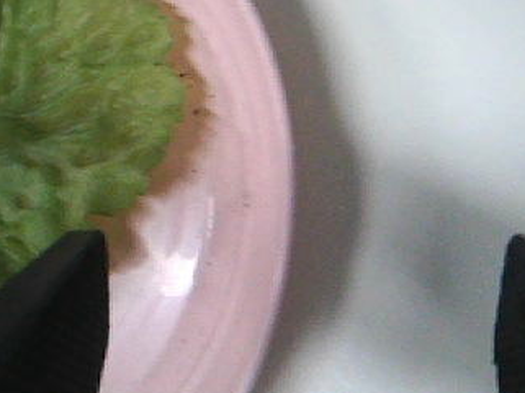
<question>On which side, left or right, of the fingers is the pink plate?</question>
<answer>left</answer>
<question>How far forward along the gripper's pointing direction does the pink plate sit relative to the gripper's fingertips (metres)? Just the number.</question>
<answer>0.086</answer>
